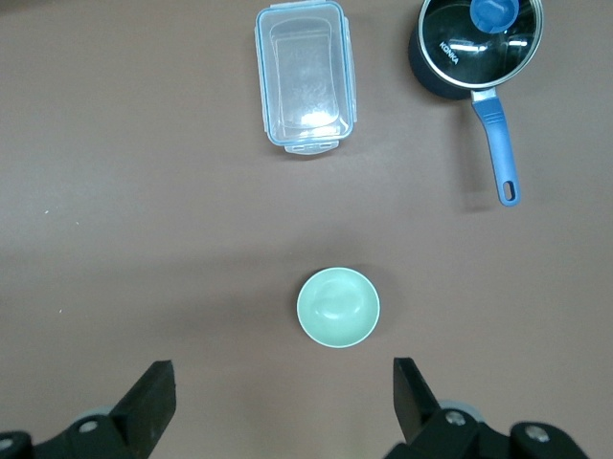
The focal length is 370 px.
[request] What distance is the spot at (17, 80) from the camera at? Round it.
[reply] 0.64 meters
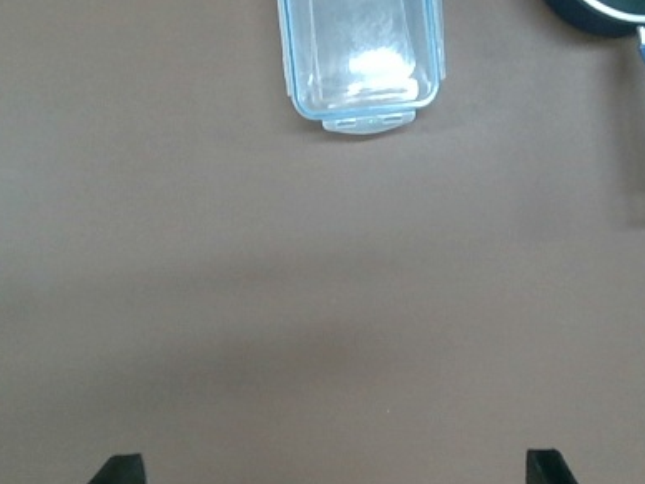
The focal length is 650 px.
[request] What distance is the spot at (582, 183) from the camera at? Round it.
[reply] 0.62 meters
